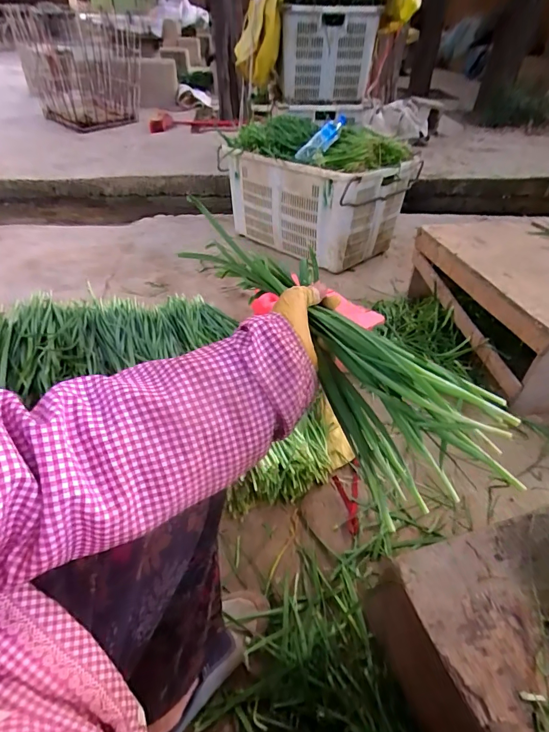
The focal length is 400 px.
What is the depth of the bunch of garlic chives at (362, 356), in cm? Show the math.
Endpoints: (194, 198), (427, 512)
Actual size ~ 40.9 cm
Size in the image = sqrt((427 - 194)**2 + (512 - 198)**2) = 391 px
Depth = focal length * actual size / size in the image = 400 * 40.9 / 391 = 41.8 cm
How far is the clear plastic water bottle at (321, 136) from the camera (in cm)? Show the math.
Endpoints: (298, 161), (344, 115)
Actual size ~ 23.8 cm
Size in the image = sqrt((344 - 298)**2 + (161 - 115)**2) = 65 px
Depth = focal length * actual size / size in the image = 400 * 23.8 / 65 = 146.5 cm
